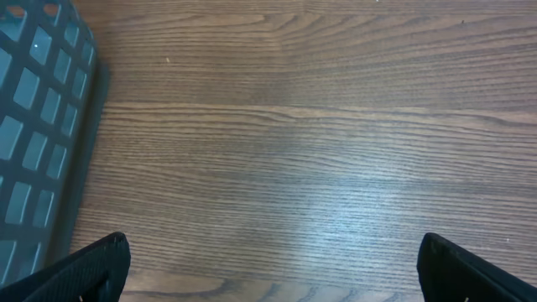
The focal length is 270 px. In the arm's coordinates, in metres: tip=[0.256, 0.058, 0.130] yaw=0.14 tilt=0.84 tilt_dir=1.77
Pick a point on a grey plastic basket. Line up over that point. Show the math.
Grey plastic basket: at (53, 74)
Going straight down, the gripper lands at: (278, 255)
Offset right in the image ≈ -0.165 m
Offset up in the image ≈ 0.124 m
Image right, in the arm's axes = (cos(yaw), sin(yaw)) = (cos(0.14), sin(0.14)) = (0.990, 0.140)
Image up, in the arm's axes = (-sin(yaw), cos(yaw)) = (-0.140, 0.990)
Move = offset right · image right + offset up · image up = -0.165 · (0.990, 0.140) + 0.124 · (-0.140, 0.990) = (-0.181, 0.100) m
Goal = tip + move = (0.256, 0.058) + (-0.181, 0.100) = (0.075, 0.158) m
Distance to move = √((-0.181)² + 0.100²) = 0.207 m
Lined up already (within 0.02 m)? 0.207 ≥ 0.02, so no
